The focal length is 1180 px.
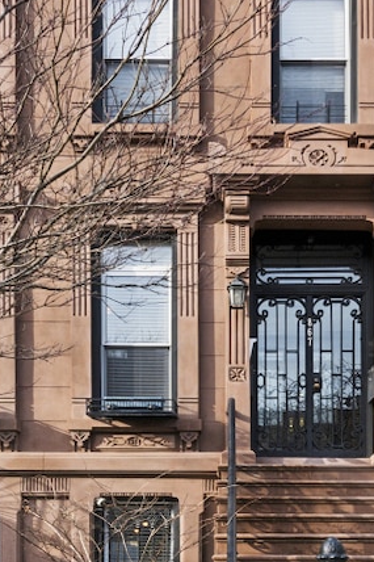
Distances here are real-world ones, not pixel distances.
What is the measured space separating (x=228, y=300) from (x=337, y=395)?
185 cm

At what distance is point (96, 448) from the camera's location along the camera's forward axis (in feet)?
42.8

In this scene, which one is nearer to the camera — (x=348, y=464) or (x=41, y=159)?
(x=41, y=159)

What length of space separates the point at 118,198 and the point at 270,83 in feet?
16.6

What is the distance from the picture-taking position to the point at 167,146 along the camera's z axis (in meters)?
9.68

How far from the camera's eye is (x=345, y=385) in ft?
44.8

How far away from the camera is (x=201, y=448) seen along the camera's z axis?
1307cm

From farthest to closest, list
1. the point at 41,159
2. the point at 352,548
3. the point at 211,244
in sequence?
the point at 211,244, the point at 352,548, the point at 41,159

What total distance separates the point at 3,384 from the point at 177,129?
3523mm

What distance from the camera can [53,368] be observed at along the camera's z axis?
43.1 feet

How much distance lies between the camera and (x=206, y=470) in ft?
42.2

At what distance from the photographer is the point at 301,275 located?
541 inches

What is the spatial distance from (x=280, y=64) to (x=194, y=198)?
75.4 inches

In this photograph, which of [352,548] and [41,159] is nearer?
[41,159]

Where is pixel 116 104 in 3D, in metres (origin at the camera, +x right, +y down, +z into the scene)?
(-0.77, -1.92, 12.72)

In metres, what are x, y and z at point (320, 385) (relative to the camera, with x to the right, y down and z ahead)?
(1.54, 1.20, 13.64)

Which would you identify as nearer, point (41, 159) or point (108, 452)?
point (41, 159)

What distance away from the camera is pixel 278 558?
11.0m

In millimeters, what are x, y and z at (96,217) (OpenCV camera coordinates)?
(-705, -496, 9127)

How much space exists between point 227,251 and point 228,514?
9.91ft

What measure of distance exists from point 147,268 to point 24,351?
5.74 ft

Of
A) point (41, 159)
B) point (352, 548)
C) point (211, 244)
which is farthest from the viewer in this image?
point (211, 244)

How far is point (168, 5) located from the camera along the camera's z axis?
1326cm
